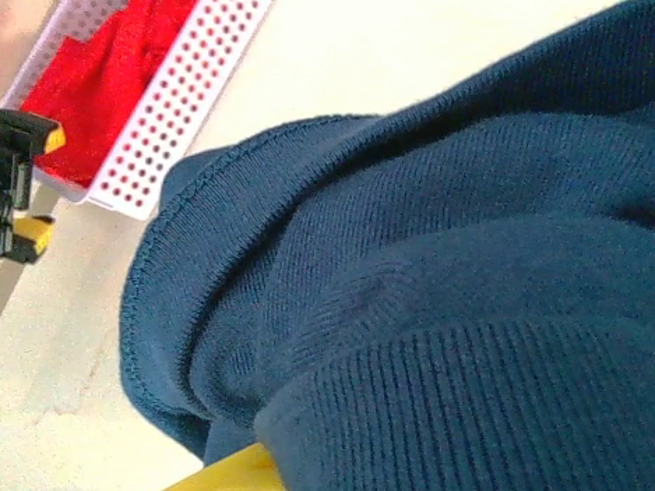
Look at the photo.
more distant: the spot at pixel (x=67, y=480) or the spot at pixel (x=490, y=295)	the spot at pixel (x=67, y=480)
the spot at pixel (x=70, y=324) z-depth	62 cm
the spot at pixel (x=46, y=455) distance to camera	57 cm
